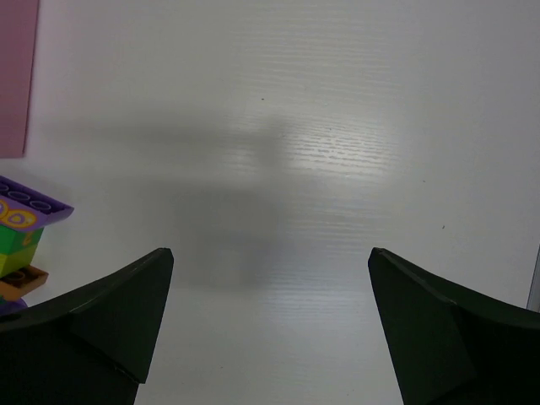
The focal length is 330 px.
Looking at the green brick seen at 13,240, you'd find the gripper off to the right in this shot.
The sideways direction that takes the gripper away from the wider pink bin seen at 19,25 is right.
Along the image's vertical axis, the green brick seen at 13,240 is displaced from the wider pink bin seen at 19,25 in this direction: down.
